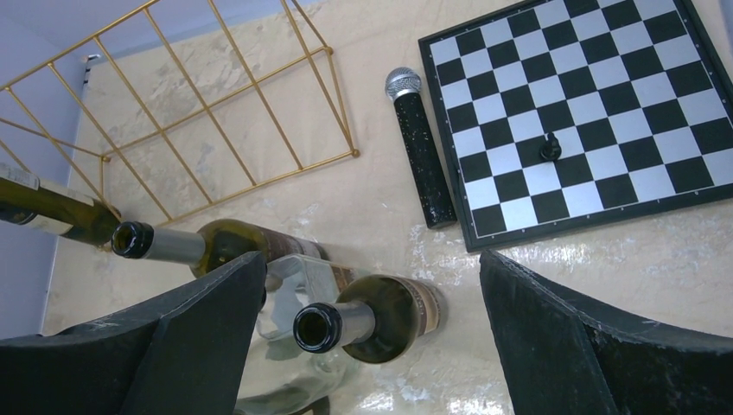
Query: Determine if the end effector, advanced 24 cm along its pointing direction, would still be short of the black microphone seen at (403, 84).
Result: Yes
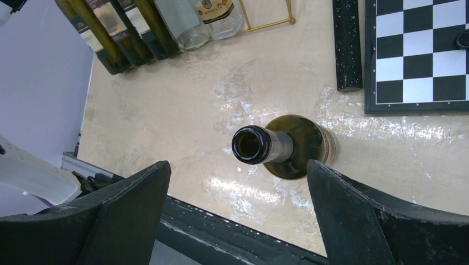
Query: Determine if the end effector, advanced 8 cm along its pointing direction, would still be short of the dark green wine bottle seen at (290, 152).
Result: No
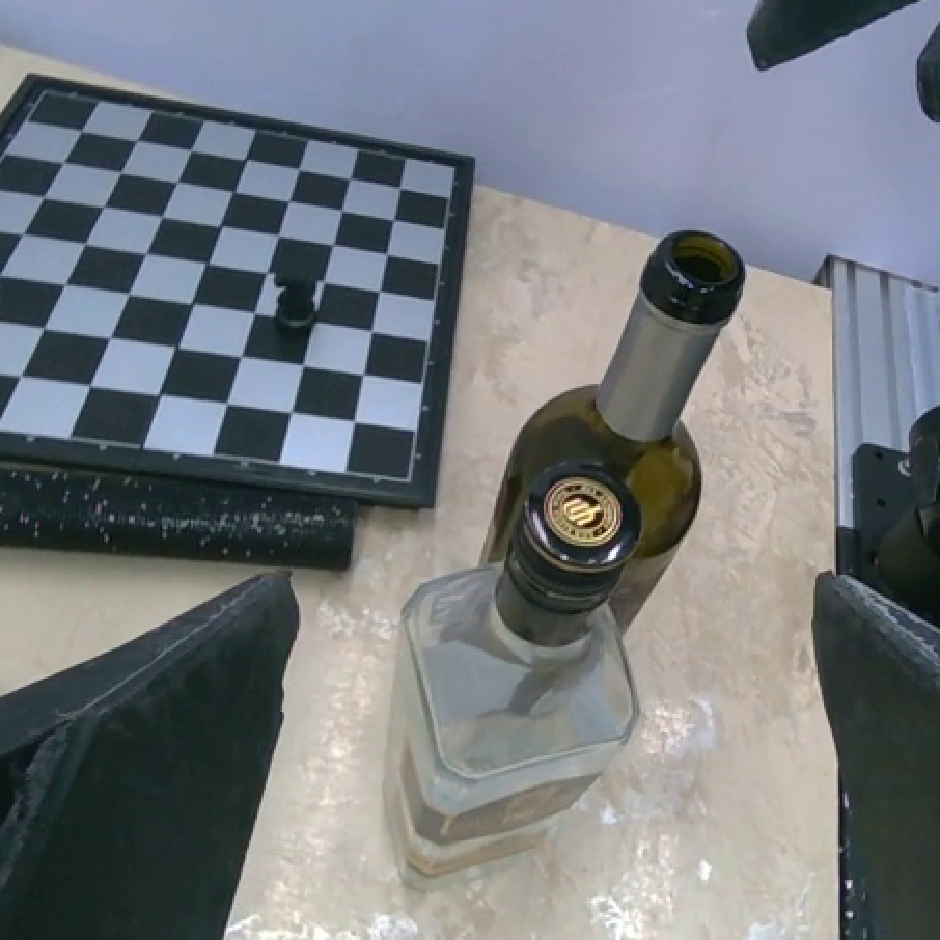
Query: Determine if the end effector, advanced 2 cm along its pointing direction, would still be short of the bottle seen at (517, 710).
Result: Yes
